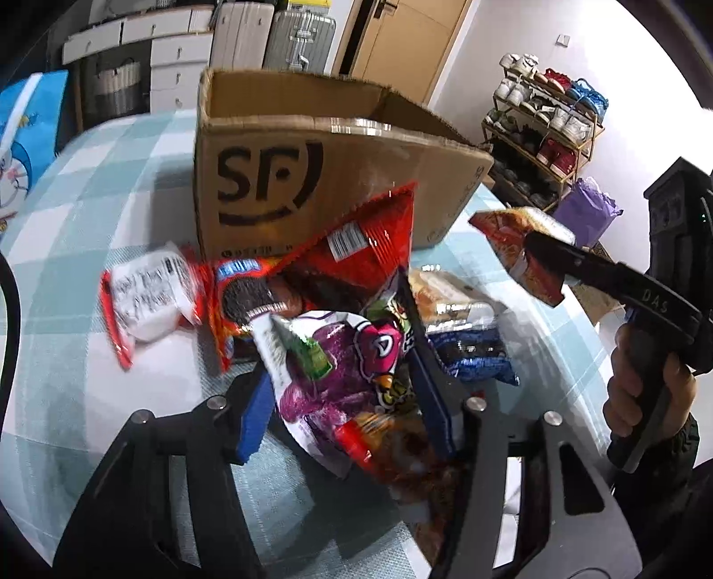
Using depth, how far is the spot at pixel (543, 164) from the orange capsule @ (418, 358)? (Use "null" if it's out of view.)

null

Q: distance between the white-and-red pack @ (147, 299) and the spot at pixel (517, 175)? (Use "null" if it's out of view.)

2.417 m

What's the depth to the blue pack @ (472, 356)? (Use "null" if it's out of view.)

0.199 m

